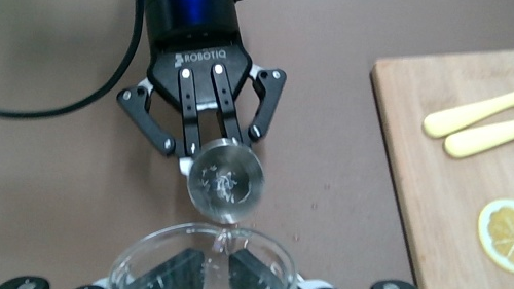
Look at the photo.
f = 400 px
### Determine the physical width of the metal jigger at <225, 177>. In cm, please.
4.4

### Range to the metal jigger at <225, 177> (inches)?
9.3

